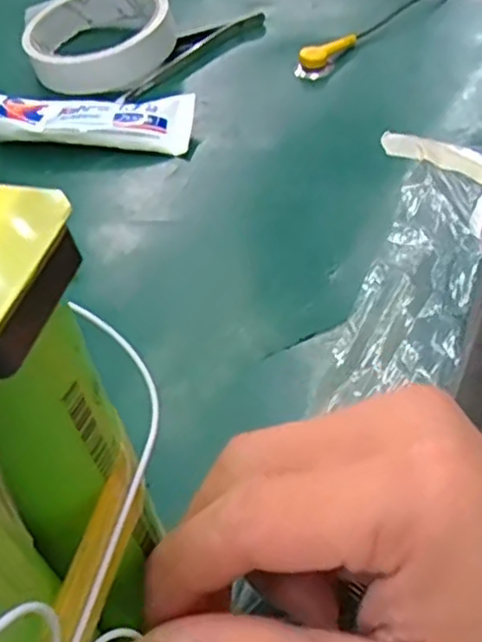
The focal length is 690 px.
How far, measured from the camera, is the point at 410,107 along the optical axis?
377 mm

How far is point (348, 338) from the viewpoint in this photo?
0.267m

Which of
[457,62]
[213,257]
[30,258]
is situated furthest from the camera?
[457,62]

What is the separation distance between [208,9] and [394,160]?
0.614ft

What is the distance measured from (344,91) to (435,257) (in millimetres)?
151

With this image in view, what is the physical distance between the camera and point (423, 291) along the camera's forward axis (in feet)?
0.911

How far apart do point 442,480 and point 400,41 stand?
0.350m

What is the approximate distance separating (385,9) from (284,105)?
113 mm

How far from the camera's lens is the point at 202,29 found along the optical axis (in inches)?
16.73

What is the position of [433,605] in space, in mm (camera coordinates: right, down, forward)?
(39, 58, 138)

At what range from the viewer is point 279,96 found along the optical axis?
40.4cm

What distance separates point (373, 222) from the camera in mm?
327

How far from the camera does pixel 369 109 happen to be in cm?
38.2

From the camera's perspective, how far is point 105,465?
13.9 centimetres

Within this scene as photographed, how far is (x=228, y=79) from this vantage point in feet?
1.359

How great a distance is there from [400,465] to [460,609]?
3.2 centimetres

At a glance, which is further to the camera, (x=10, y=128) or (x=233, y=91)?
(x=233, y=91)

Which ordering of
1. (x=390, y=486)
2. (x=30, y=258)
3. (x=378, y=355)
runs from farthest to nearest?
1. (x=378, y=355)
2. (x=390, y=486)
3. (x=30, y=258)

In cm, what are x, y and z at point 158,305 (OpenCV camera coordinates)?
(-4.3, -0.8, 36.3)

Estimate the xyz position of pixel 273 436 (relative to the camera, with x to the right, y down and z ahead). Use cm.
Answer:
(0.8, 2.9, 17.3)

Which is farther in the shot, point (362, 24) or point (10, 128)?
point (362, 24)

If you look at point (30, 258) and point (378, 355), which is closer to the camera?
point (30, 258)
